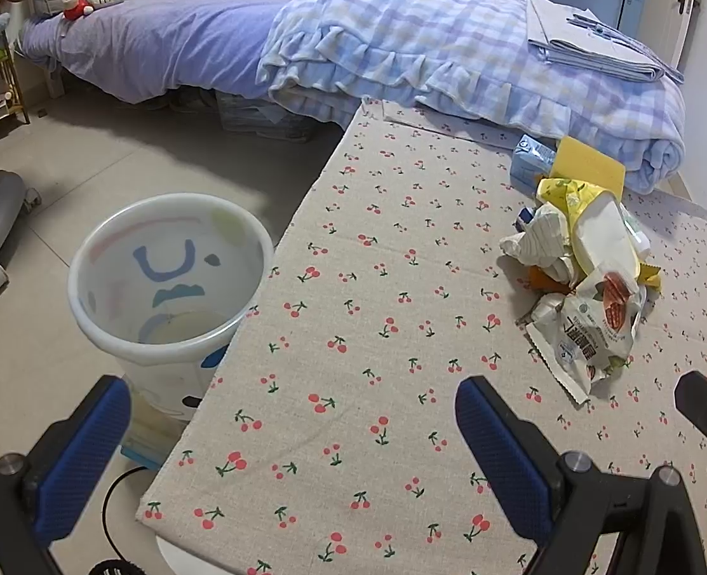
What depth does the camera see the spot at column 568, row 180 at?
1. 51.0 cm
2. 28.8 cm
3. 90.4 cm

2. 28.8 cm

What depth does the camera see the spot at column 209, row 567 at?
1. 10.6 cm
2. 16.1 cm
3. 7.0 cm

2. 16.1 cm

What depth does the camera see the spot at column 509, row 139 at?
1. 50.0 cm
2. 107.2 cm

1. 50.0 cm

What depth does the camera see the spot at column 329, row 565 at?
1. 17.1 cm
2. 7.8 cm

1. 17.1 cm

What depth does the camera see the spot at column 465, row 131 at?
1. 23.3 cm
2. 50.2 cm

2. 50.2 cm

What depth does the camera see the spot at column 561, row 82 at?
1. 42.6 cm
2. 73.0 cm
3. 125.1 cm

1. 42.6 cm

